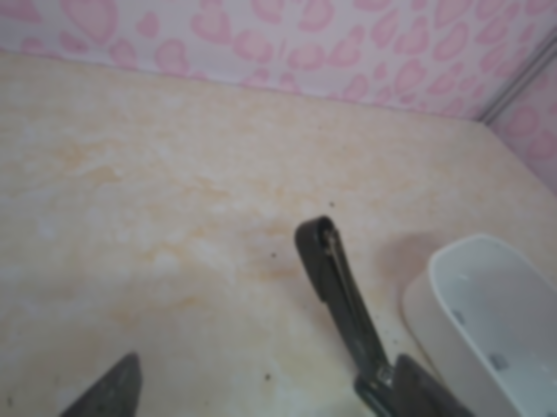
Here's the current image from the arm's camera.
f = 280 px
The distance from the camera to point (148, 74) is 444mm.
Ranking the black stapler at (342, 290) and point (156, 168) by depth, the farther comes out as point (156, 168).
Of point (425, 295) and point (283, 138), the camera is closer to point (425, 295).
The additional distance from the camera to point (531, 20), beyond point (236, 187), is 253mm.
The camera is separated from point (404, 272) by 358mm.
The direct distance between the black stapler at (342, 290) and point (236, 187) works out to 193mm.
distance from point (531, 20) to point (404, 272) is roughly 624mm
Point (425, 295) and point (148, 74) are 484mm apart.
